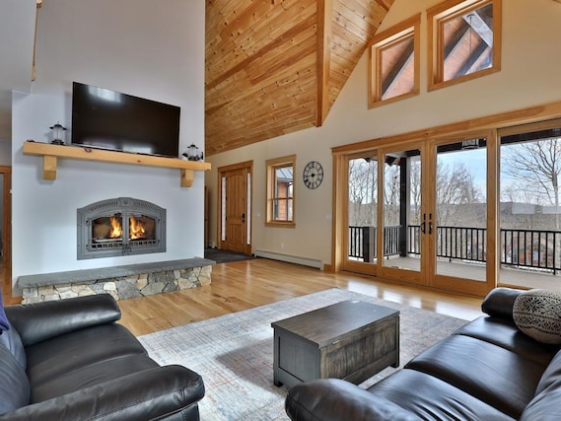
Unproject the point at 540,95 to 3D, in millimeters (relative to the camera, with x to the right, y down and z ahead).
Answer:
(3031, -1343, 3448)

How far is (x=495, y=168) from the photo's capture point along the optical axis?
386 centimetres

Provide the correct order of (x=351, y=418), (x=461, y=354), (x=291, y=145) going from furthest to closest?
(x=291, y=145)
(x=461, y=354)
(x=351, y=418)

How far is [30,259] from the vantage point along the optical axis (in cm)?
366

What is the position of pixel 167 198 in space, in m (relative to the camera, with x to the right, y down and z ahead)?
(-1.72, -0.18, 4.69)

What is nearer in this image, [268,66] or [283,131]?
[268,66]

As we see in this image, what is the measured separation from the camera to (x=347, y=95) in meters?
5.51

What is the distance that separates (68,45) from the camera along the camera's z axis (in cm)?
387

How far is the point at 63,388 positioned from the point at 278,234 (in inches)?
225

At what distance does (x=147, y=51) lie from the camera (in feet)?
14.6

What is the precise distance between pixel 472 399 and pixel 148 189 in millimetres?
4413

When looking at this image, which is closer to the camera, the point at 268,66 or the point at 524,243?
the point at 524,243

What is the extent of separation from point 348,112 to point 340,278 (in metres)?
2.95

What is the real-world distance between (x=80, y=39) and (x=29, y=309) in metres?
3.64

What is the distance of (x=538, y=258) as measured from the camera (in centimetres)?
386

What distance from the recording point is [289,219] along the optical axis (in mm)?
6837

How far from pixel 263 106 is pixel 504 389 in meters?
6.12

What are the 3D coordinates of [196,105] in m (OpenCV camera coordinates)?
(-1.33, -1.69, 4.91)

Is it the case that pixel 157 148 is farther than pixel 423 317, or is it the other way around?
pixel 157 148

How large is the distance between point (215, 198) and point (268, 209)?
231cm

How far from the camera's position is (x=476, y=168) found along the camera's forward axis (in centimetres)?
406

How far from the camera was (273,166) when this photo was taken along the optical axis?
7114 millimetres

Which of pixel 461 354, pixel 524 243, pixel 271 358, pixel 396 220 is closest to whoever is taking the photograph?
pixel 461 354
